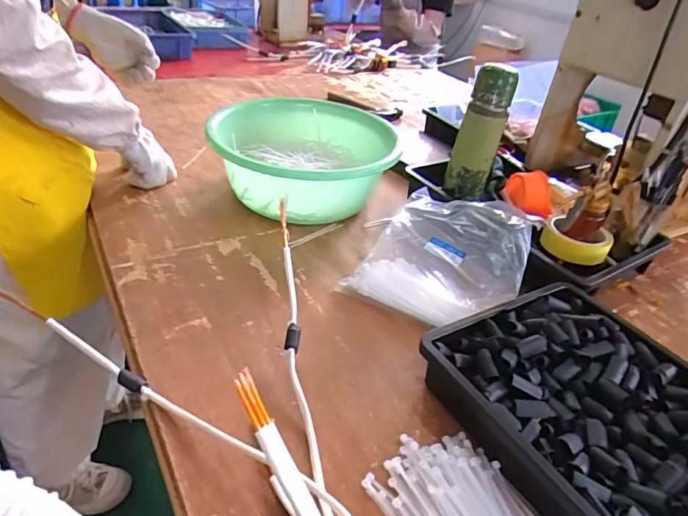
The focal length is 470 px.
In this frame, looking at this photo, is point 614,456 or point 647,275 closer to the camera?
point 614,456

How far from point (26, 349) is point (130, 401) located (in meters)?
0.477

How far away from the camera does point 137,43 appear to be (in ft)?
2.563

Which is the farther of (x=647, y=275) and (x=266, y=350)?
(x=647, y=275)

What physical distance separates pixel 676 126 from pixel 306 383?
0.670 meters

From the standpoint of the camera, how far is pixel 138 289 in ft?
1.917

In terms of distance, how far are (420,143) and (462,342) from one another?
630 mm

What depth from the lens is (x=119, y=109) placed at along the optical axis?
0.643 metres

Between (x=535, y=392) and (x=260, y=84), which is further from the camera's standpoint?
(x=260, y=84)

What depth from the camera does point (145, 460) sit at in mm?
1244

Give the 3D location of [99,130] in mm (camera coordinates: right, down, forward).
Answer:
(-338, -176, 646)

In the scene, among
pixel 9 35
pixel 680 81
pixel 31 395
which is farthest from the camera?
pixel 31 395

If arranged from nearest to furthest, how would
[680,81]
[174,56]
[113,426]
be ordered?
[680,81] → [113,426] → [174,56]

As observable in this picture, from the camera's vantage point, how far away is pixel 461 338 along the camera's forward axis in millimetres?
500

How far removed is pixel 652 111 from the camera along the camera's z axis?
2.911ft

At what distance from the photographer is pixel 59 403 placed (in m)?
0.864

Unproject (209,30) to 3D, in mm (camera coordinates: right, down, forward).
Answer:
(-448, -759, 1559)

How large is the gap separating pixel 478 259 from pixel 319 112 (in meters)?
0.419

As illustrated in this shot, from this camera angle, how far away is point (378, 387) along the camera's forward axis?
1.659 ft

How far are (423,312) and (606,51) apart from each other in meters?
0.592

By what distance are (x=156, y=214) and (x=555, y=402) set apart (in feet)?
1.994

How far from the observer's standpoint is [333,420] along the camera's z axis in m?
0.470

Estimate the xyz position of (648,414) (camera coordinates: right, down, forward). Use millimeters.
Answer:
(298, 153, 456)
